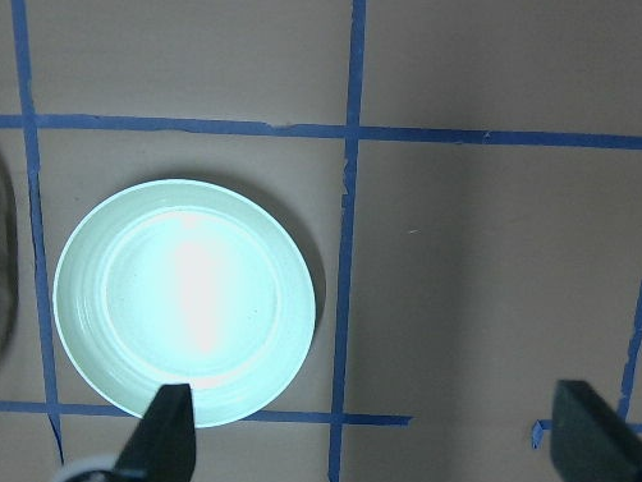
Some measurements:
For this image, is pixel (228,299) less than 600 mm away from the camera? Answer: Yep
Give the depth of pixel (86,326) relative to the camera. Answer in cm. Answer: About 46.7 cm.
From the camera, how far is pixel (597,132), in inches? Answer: Pixel (597,132) sits about 17.3 in away.
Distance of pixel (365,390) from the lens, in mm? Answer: Maybe 495 mm.
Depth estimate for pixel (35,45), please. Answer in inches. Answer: It's roughly 17.0 in from the lens.
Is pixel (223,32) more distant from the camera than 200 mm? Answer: Yep
